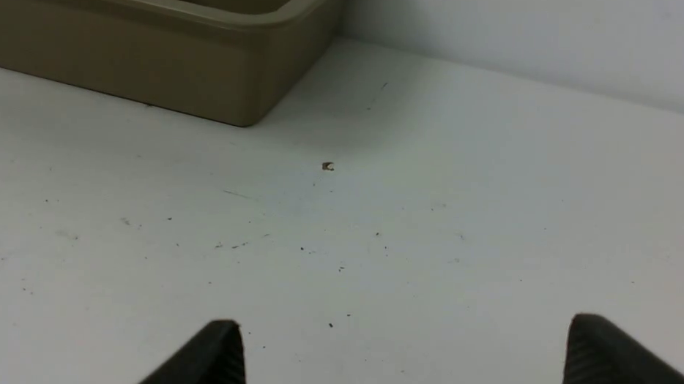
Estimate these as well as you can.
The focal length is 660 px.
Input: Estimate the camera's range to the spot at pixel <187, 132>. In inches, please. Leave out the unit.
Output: 18.0
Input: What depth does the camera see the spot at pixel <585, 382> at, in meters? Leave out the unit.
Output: 0.104
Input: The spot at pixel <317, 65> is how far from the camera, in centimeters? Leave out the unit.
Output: 55.9
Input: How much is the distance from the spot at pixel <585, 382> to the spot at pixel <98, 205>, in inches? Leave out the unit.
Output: 13.2
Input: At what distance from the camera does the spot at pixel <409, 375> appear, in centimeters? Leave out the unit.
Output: 30.5
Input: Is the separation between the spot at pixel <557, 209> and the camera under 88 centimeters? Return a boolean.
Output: true
